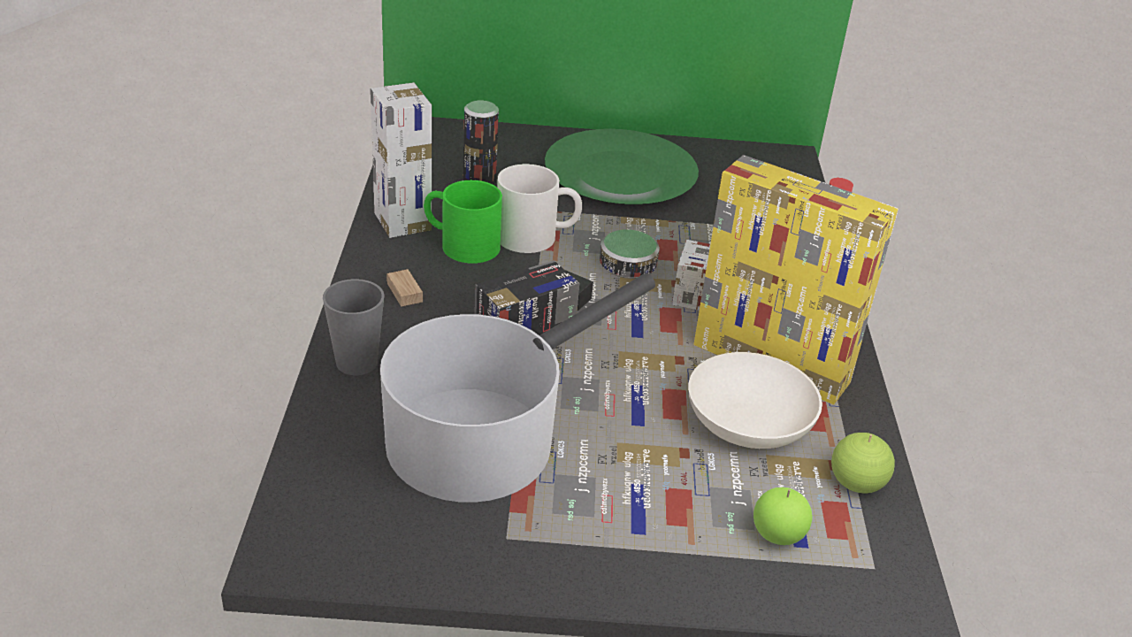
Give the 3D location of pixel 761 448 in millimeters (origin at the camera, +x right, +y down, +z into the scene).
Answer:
(230, 152, 1352)

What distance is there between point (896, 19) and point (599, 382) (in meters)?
3.619

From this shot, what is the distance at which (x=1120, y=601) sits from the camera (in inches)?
86.80

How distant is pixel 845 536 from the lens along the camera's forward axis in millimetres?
1278

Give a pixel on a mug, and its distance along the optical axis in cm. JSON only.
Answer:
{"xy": [469, 226], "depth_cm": 162.9}

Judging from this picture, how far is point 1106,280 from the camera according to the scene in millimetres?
3131

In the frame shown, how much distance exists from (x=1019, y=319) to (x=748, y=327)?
173.9 centimetres

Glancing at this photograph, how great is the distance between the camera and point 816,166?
1.976 metres

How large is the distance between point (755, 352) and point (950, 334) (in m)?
1.558

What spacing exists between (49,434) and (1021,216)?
2.664 m

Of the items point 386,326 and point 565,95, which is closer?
point 386,326

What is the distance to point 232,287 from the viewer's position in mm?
2830

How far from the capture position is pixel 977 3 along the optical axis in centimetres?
481.2

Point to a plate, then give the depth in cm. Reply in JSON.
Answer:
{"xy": [622, 165], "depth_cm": 192.4}

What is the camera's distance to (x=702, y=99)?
1.993m

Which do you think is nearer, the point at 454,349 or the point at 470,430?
the point at 470,430

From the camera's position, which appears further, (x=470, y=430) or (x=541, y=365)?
(x=541, y=365)

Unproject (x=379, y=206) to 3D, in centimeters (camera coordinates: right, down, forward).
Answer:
(-27.8, -16.7, 172.0)

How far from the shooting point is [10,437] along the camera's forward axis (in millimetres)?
2360
